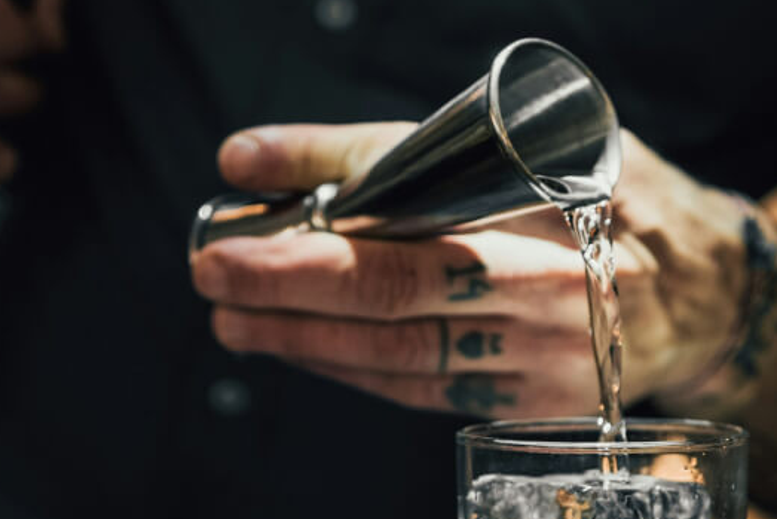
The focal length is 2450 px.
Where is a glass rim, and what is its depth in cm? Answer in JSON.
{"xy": [602, 448], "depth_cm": 54.9}
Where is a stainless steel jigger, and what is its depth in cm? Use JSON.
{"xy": [459, 162], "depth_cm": 57.7}
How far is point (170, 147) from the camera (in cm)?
86.3
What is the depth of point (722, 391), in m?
0.770
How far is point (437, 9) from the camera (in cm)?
84.4
